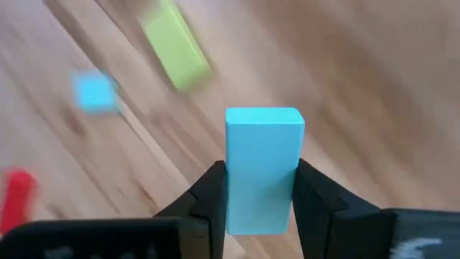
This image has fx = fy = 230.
| the teal block at pixel (x=264, y=129)_width | 3 cm |
